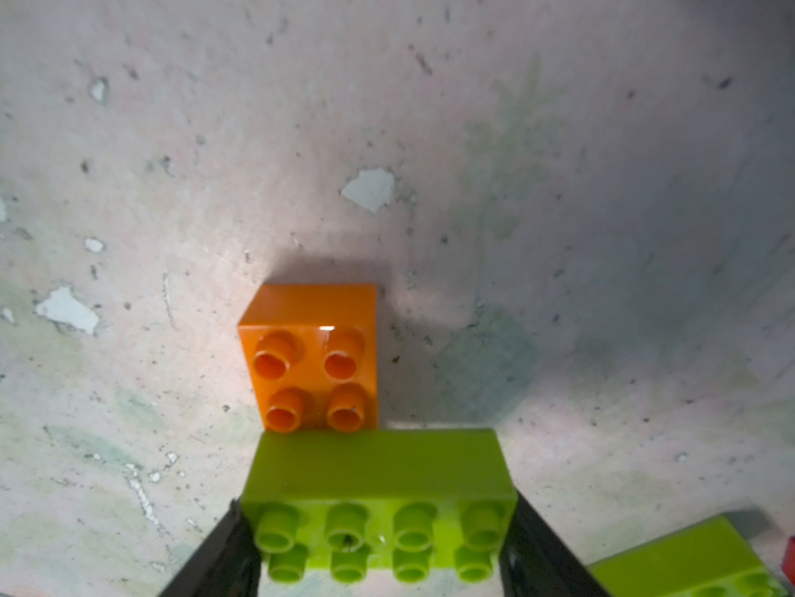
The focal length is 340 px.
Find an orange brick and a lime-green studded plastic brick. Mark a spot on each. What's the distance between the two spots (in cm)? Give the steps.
Orange brick: pixel (307, 327), depth ≈ 7.4 cm
Lime-green studded plastic brick: pixel (400, 500), depth ≈ 7.4 cm
Gap across the image ≈ 4.1 cm
Depth gap = 7.4 − 7.4 = 0.0 cm
Total distance = √(gap across the image² + depth gap²) = √(4.1² + 0.0²) = 4.1 cm
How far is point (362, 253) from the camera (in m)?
0.09
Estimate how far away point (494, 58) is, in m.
0.07
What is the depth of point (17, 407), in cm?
11.8
